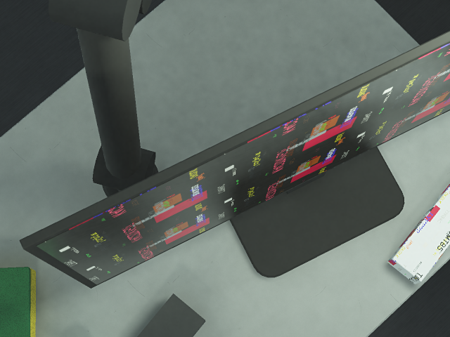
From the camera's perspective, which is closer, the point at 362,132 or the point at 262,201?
the point at 362,132

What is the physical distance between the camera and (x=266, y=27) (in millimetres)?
1248

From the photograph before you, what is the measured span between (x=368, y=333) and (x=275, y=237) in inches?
6.71

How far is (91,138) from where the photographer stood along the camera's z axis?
3.980ft

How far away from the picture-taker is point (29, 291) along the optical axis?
113.1 cm

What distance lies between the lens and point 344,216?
3.876 feet

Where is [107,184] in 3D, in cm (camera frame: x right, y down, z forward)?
(-14.2, 1.9, 108.8)

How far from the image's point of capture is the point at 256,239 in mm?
1175

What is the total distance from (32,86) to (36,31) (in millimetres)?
121

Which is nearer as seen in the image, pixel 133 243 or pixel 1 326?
pixel 133 243

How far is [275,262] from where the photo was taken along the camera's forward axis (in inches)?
46.01

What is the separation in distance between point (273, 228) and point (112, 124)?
1.096 ft

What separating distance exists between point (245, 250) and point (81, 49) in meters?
0.460

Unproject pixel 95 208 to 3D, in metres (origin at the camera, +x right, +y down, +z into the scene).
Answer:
(-0.101, 0.032, 0.709)

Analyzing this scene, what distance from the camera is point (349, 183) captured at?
1191 mm

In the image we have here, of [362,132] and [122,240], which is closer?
[122,240]

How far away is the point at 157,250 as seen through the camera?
3.384 ft
